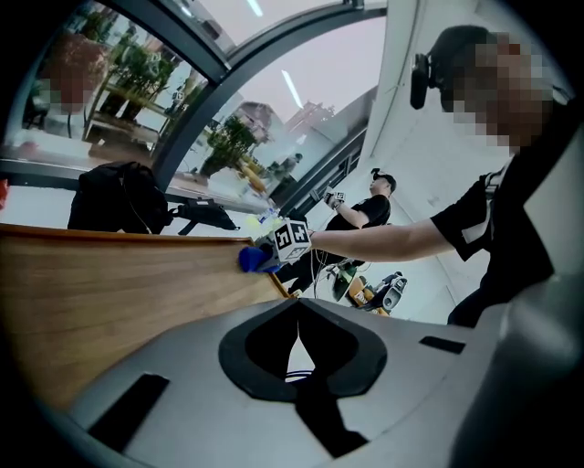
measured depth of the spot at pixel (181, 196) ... 63.9 cm
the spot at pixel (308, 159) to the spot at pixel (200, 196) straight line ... 129.8 cm
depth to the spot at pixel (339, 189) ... 268.8 cm
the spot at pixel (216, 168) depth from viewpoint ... 82.6 cm
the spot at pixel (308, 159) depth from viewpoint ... 157.7 cm
